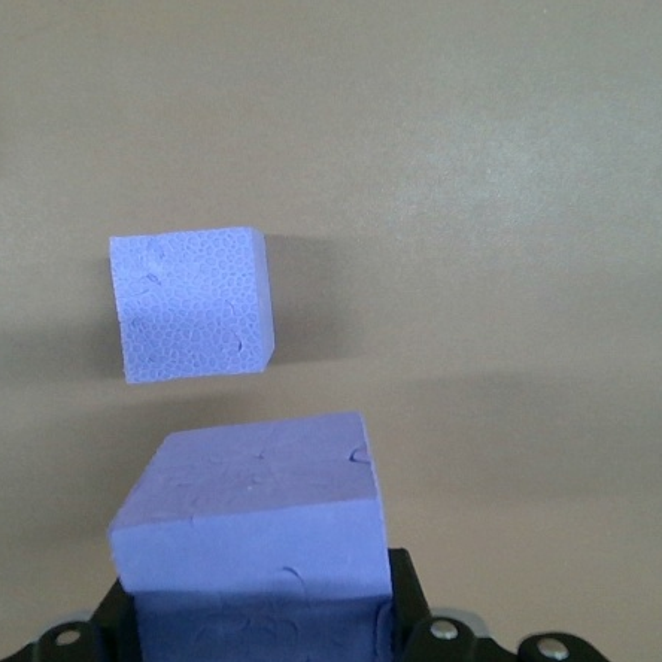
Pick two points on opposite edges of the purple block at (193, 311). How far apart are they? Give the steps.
True size ≈ 6.0 cm
Endpoints: (186, 231), (199, 376)
Size in the image = sqrt((199 - 186)^2 + (376 - 231)^2) = 146 px
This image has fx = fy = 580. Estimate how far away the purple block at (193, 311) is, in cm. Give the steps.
Distance from the camera = focal length * true size / size in the image = 580 * 6.0 / 146 = 23.8 cm
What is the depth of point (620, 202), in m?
0.292
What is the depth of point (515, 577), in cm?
32.6
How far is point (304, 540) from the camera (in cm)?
11.8
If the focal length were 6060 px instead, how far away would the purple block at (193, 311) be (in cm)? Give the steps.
Distance from the camera = focal length * true size / size in the image = 6060 * 6.0 / 146 = 249.0 cm
